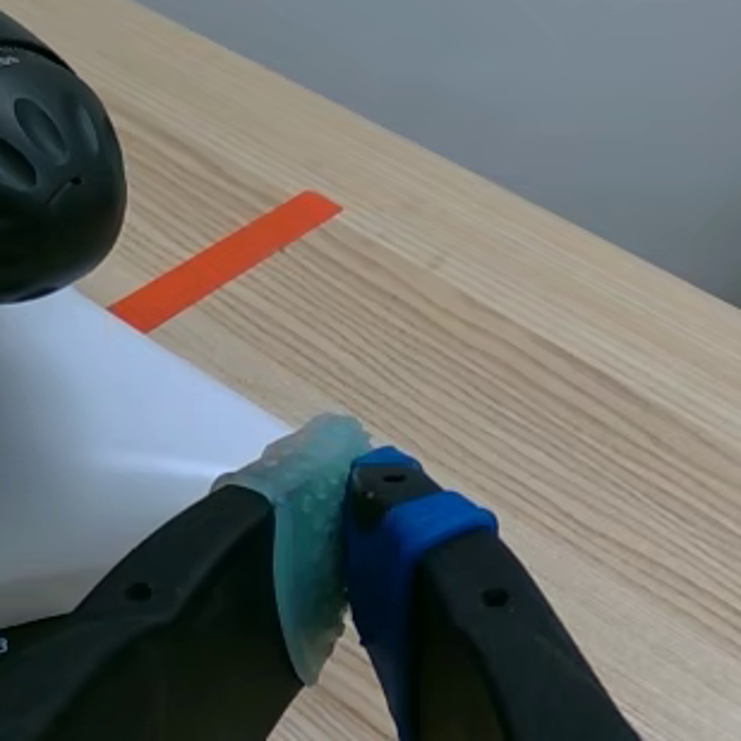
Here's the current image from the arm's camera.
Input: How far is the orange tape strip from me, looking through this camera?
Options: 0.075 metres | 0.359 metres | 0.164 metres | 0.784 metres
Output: 0.359 metres
